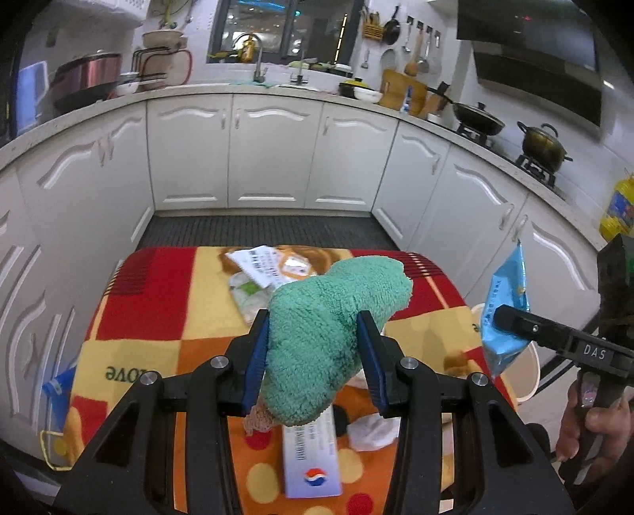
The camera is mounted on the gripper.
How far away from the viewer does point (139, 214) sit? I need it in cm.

96.4

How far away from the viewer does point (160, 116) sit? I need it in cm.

86.9

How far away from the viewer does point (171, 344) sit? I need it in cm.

23.3

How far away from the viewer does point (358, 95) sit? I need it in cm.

118.0

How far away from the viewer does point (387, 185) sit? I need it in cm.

138.6

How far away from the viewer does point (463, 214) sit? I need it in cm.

86.0

